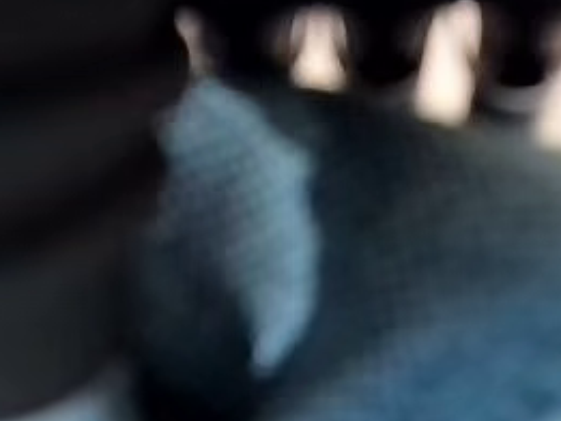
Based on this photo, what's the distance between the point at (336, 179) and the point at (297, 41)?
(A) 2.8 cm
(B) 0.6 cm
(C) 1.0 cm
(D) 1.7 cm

A

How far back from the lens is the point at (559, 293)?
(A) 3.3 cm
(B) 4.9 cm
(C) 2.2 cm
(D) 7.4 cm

D

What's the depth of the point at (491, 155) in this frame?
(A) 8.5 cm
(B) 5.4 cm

A

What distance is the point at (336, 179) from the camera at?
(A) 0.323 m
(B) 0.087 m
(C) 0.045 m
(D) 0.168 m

B

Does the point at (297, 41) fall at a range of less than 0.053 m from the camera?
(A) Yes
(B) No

B

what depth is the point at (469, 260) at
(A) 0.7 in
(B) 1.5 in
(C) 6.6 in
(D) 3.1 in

D

